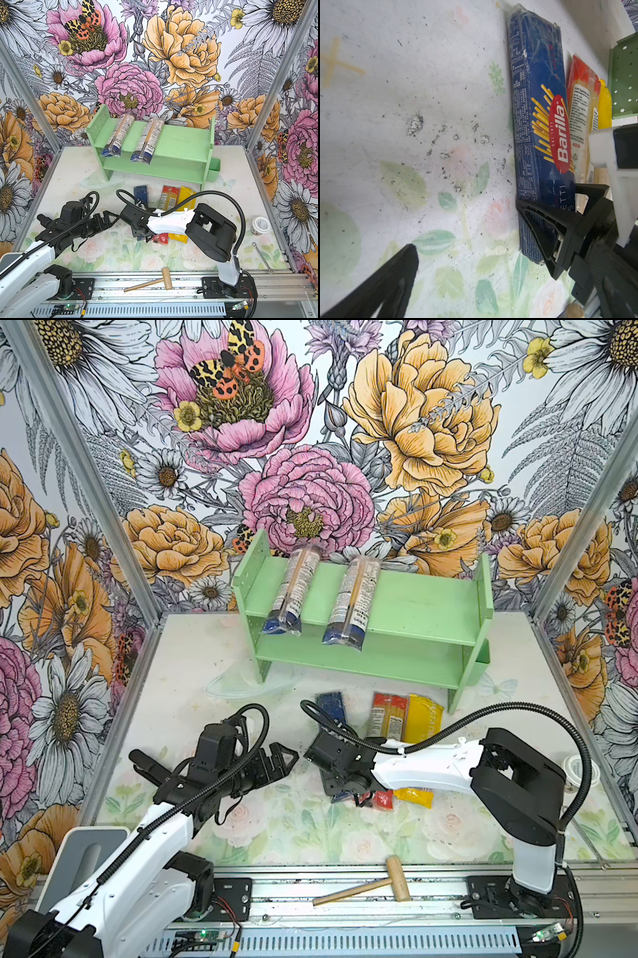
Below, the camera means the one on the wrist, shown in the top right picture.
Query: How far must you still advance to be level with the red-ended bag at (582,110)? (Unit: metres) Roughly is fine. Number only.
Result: 0.23
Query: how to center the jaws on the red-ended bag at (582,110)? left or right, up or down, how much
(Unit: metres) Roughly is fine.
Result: right: 0.13, up: 0.02
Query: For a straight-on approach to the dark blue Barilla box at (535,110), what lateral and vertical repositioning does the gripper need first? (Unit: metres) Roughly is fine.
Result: right: 0.04, up: 0.04
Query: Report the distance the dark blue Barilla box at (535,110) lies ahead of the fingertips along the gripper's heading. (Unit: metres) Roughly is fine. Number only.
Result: 0.13
